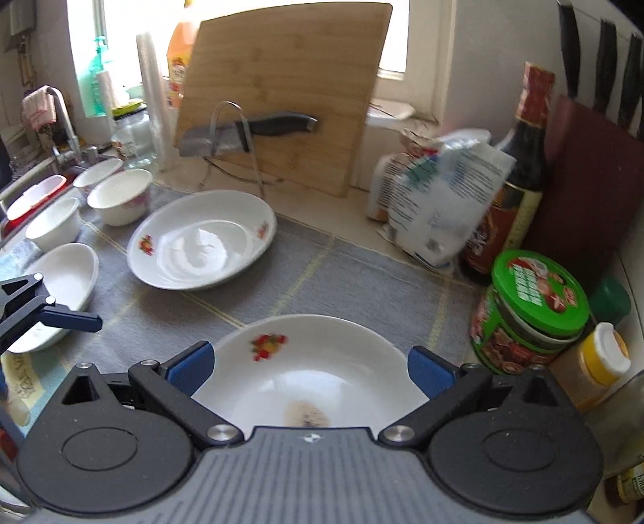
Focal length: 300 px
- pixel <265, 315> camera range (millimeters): 277
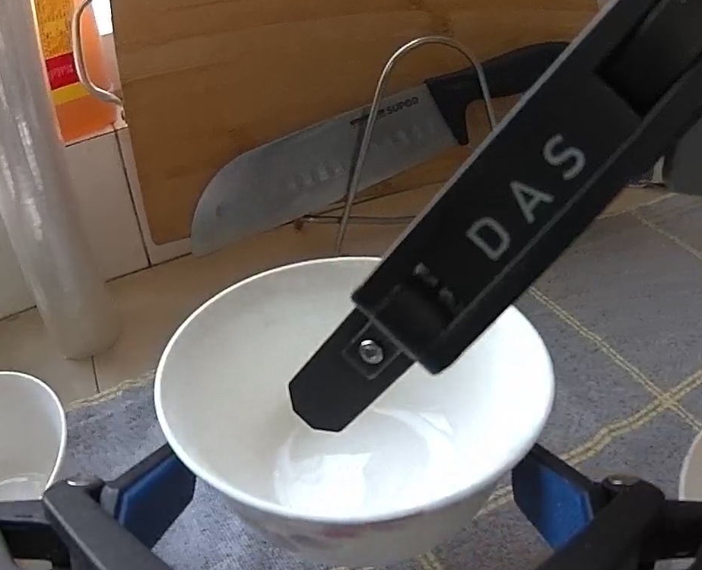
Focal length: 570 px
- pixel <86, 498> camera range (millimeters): 88
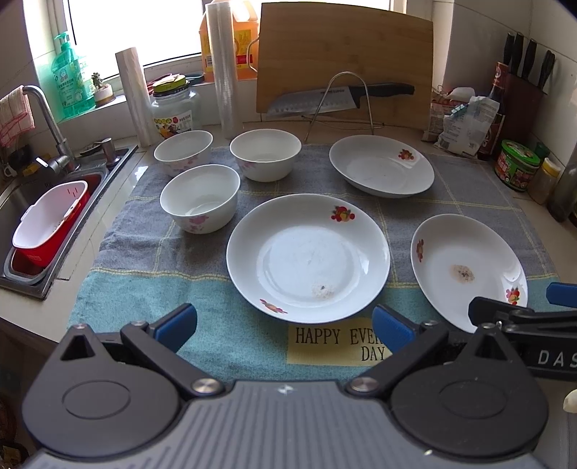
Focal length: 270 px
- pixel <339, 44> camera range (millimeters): 417
